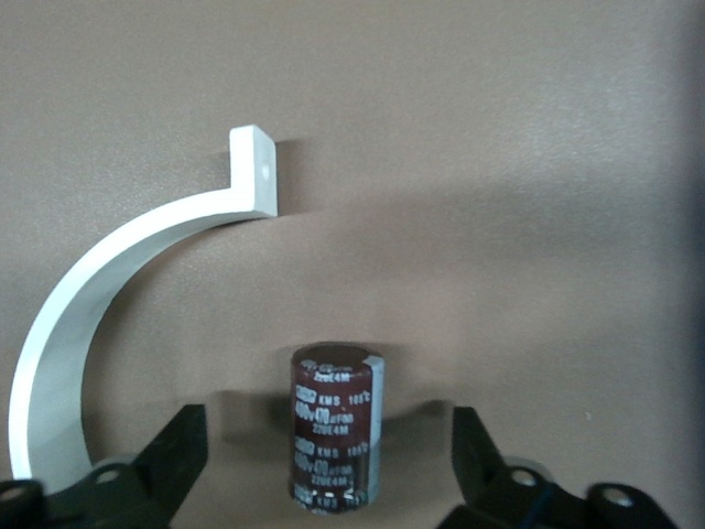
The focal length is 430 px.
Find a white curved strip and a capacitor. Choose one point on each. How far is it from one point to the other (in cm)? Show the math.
White curved strip: pixel (47, 443), depth ≈ 14.4 cm
Capacitor: pixel (336, 377), depth ≈ 12.6 cm
Offset across the image ≈ 10.3 cm
Depth offset = 14.4 - 12.6 = 1.8 cm
Distance = √(offset across the image² + depth offset²) = √(10.3² + 1.8²) = 10.5 cm
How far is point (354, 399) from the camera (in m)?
0.127
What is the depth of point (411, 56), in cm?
14.0
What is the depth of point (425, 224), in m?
0.146
